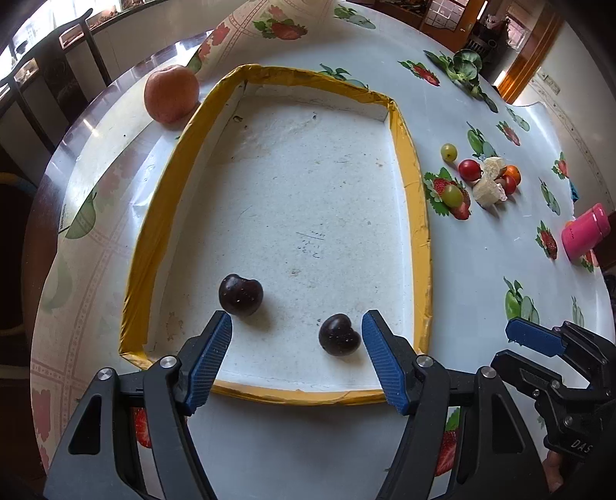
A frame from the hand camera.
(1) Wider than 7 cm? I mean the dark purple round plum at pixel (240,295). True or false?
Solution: False
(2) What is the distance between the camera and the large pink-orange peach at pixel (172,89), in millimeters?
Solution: 185 mm
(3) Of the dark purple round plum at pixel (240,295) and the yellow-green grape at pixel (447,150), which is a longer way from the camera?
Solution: The yellow-green grape
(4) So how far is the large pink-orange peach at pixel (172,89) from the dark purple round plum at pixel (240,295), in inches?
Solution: 9.0 in
